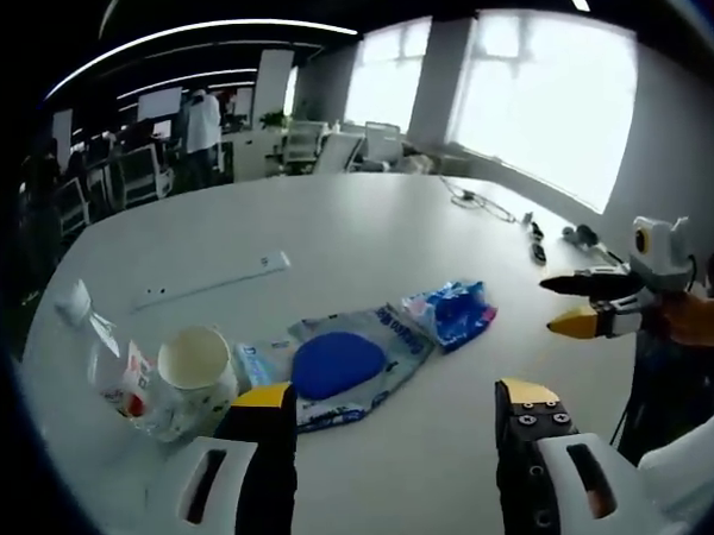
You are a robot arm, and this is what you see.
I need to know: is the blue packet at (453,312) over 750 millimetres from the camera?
No.

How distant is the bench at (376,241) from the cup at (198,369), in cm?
42 centimetres.

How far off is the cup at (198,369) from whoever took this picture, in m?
0.19 metres.

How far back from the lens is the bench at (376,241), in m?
0.53 metres.

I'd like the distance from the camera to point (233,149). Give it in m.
2.40 metres.

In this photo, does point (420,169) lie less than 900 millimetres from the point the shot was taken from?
No.

